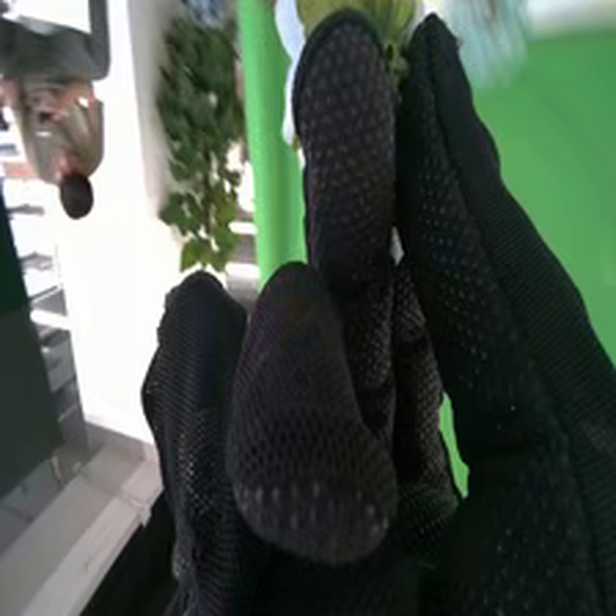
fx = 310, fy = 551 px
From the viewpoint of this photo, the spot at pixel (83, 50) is six feet away.
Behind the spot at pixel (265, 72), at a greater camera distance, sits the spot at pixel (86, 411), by six feet.
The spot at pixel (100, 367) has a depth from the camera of ten feet.
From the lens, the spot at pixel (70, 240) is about nine feet away.
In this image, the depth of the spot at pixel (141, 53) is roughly eight feet.
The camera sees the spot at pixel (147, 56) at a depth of nine feet.
